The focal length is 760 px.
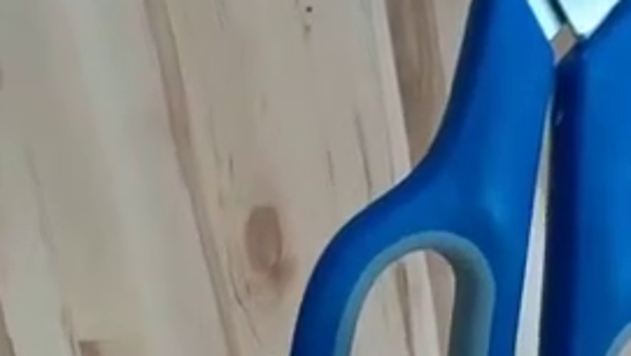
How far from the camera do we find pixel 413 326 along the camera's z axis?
0.292 metres

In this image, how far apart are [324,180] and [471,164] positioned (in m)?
0.190

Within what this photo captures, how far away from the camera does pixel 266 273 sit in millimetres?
310

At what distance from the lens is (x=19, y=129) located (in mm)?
342

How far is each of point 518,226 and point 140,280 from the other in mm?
252

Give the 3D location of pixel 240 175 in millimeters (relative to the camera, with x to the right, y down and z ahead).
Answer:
(-31, 0, 307)

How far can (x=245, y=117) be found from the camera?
303 mm

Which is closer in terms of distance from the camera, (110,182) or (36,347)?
(110,182)

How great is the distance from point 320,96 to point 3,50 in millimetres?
151

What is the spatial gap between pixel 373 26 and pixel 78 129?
0.451 feet

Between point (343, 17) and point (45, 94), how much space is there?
14.0cm

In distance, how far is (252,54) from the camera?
0.978 ft

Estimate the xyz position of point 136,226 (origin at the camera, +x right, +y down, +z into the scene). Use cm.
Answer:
(-7.9, 2.2, 32.9)

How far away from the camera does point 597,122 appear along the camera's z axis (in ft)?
0.369

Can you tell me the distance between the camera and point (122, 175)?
32.7 centimetres

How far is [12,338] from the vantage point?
365 mm

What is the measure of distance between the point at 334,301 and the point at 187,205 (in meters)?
0.228

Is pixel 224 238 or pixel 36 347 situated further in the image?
pixel 36 347

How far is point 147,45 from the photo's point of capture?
1.027ft

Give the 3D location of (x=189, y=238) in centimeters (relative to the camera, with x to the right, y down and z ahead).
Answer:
(-5.4, 2.6, 32.0)
